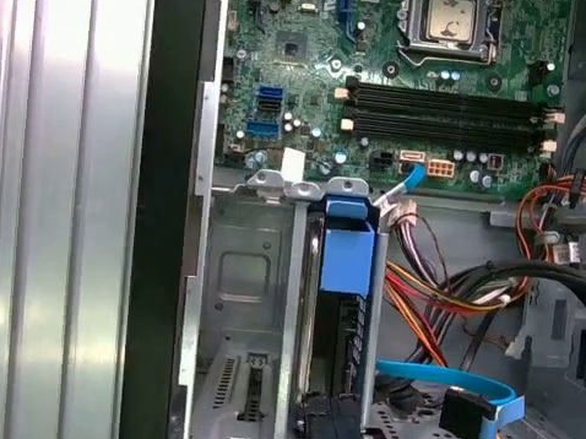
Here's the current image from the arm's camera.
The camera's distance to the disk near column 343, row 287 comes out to 20.8 centimetres.
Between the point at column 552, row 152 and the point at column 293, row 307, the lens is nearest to the point at column 293, row 307.
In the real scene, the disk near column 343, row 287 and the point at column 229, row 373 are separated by 13.8 centimetres, point to point.
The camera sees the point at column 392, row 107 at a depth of 34.4 centimetres.
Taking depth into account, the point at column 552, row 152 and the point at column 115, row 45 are 33.1 centimetres apart.
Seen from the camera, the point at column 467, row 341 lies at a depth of 36.7 centimetres.
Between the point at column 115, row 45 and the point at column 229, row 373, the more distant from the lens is the point at column 115, row 45.
